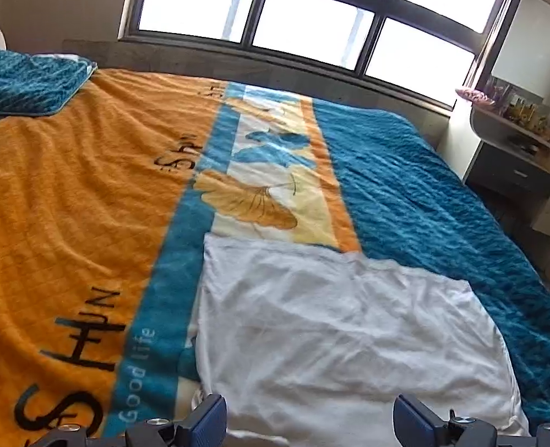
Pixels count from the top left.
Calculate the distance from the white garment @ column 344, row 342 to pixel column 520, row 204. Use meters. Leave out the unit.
2.2
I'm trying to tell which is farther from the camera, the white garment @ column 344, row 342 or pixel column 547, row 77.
pixel column 547, row 77
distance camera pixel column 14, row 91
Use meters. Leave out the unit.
1.0
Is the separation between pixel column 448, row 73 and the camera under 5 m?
yes
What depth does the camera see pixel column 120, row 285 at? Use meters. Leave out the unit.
0.5
